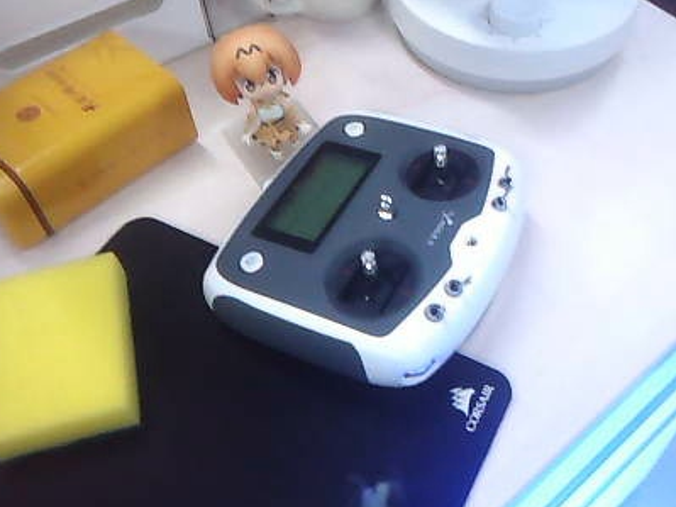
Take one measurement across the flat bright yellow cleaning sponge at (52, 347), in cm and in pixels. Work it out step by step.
Actual span ≈ 10.1 cm
Endpoints: (45, 268), (61, 447)
Apparent span = √((61 − 45)² + (447 − 268)²) = 180 px
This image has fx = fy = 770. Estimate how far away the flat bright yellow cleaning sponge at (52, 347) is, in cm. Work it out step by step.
Distance = focal length × actual span / apparent span = 770 × 10.1 / 180 = 43.2 cm
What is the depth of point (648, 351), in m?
0.461
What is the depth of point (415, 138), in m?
0.496
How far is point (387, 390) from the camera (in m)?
0.435
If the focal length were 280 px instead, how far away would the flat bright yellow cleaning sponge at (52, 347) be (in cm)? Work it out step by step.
Distance = focal length × actual span / apparent span = 280 × 10.1 / 180 = 15.7 cm
